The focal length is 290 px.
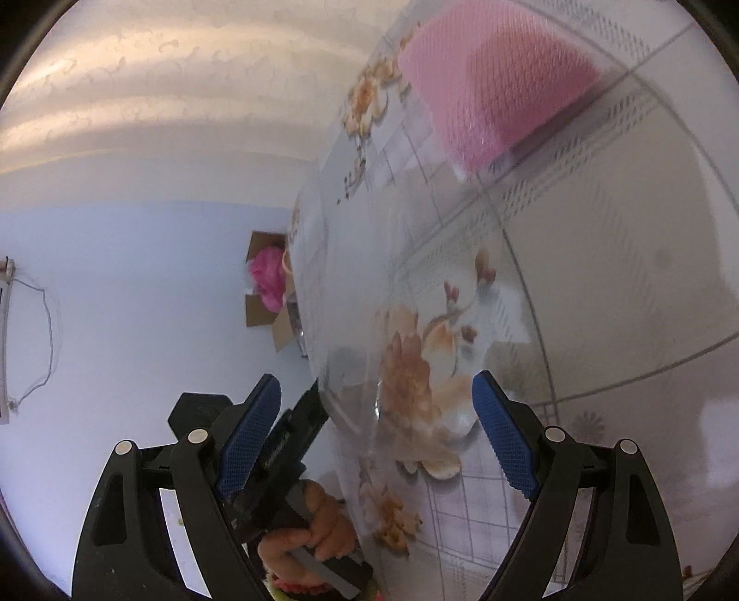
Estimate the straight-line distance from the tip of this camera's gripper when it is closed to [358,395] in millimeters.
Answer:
96

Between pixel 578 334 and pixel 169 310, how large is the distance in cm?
138.1

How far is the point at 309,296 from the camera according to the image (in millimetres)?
337

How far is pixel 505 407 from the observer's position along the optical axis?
83 mm

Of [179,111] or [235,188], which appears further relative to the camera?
[235,188]

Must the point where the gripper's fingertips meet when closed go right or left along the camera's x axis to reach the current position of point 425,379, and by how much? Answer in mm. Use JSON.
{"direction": "right", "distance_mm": 25}

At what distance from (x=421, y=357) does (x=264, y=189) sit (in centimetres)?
101.6

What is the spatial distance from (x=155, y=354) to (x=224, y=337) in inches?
14.06

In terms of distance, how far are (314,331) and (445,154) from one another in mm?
236

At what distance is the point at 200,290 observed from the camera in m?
1.122

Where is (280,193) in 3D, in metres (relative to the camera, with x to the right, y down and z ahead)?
(-0.368, -0.419, 0.982)

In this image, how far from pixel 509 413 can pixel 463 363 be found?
0.156 feet

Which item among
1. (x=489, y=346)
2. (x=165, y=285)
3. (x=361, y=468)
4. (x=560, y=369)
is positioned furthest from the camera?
(x=165, y=285)

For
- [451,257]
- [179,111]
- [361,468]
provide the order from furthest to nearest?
[179,111]
[361,468]
[451,257]

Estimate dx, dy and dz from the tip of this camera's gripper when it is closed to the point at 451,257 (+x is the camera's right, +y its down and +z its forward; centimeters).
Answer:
(3.5, -5.9, 0.6)

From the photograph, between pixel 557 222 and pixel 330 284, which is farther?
pixel 330 284

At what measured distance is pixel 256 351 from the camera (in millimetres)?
1242

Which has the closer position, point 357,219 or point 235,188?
point 357,219

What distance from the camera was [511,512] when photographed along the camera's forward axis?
0.090 meters

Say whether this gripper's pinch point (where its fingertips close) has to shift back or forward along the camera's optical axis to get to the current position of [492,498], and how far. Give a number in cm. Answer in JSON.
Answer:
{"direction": "back", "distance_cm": 2.8}

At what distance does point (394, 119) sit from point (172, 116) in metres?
0.905

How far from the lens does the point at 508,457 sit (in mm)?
75

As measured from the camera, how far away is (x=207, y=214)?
882mm

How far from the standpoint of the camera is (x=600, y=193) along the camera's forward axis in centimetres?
6.8

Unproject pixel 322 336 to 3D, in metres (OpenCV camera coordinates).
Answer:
(-0.056, 0.035, 0.290)

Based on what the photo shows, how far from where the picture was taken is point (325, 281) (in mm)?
288

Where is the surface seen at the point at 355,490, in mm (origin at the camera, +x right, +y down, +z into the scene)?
(-19, 173, 221)
